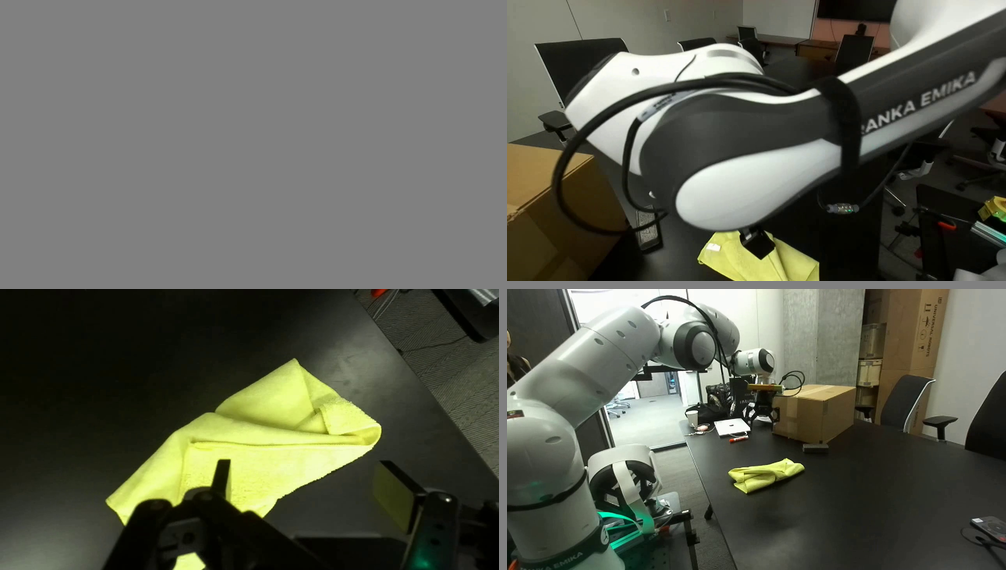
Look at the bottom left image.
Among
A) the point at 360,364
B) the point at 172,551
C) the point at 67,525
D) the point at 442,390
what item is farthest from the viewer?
the point at 442,390

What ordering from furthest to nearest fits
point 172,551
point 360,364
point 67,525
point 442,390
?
point 442,390
point 360,364
point 67,525
point 172,551

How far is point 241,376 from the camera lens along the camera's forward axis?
37.7 centimetres

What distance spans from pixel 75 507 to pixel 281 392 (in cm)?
28.4

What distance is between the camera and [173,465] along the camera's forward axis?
33.3 cm

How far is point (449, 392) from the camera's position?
4.262 feet

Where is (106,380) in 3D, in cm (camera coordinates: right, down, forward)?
(-18.2, -6.4, 36.6)

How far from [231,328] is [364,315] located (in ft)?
0.618

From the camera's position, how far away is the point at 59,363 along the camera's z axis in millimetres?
366

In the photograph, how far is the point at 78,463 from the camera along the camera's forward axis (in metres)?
0.348

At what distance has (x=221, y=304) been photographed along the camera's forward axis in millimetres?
392

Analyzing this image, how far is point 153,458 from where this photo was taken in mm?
336

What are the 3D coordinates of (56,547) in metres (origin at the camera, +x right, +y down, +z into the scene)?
(-0.224, 0.136, 0.332)

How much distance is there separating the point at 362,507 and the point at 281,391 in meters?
0.176

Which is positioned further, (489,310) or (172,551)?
(489,310)

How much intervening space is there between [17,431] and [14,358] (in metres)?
0.095

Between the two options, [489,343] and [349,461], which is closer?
[349,461]

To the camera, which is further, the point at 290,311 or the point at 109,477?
the point at 290,311

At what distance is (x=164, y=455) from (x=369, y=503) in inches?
10.20

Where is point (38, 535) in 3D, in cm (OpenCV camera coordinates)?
(-24.5, 12.2, 33.3)

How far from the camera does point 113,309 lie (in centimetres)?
38.2

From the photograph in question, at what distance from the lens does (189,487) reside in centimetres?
33.0

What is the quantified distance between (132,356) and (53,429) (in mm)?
132
